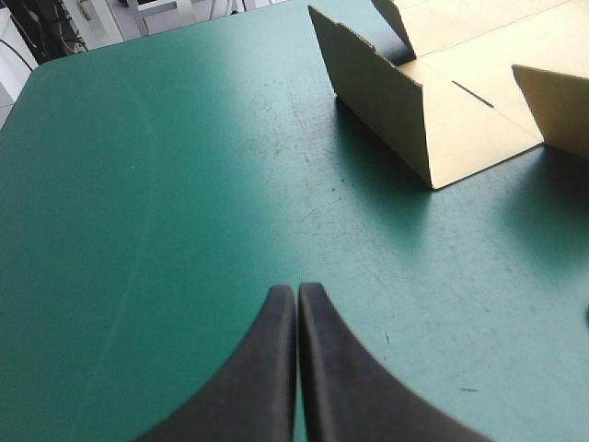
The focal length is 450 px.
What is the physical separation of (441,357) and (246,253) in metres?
0.155

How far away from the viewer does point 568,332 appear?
0.861 feet

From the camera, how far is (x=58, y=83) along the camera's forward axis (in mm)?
630

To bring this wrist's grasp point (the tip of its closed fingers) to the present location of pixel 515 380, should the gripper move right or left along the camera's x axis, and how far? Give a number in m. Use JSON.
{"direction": "right", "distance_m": 0.120}

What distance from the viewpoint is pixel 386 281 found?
308 mm

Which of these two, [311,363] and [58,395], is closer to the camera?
[311,363]

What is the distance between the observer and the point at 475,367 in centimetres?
25.8

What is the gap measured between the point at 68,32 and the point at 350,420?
98.81 inches

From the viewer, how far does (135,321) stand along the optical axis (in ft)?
1.056

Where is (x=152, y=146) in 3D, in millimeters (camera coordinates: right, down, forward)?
(-145, -54, 476)

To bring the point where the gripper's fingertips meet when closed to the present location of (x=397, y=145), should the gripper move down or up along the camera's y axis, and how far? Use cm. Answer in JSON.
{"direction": "up", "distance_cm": 7.7}

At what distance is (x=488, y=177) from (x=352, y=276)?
0.460 ft

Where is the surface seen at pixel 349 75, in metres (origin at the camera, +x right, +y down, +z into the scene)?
(0.053, -0.112, 0.415)

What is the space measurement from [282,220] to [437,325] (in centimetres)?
14.3

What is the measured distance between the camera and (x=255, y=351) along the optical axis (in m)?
0.084

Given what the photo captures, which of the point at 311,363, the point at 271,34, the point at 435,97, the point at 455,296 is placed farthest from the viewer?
the point at 271,34

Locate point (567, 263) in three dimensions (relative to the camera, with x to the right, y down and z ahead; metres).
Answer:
(0.177, 0.042, 0.294)

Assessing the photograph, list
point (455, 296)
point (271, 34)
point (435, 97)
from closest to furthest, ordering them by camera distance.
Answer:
point (455, 296) → point (435, 97) → point (271, 34)

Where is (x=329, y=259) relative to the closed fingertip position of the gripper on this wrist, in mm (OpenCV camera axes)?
(27, 13, 209)

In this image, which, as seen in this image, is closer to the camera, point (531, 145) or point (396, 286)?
point (396, 286)

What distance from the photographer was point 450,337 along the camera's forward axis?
0.894ft

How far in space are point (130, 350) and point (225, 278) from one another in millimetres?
78

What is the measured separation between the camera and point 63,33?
2146 mm

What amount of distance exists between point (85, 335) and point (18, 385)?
48mm

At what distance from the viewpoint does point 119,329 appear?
0.320 m

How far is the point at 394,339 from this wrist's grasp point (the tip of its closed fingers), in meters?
0.178

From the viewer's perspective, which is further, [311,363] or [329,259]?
[329,259]
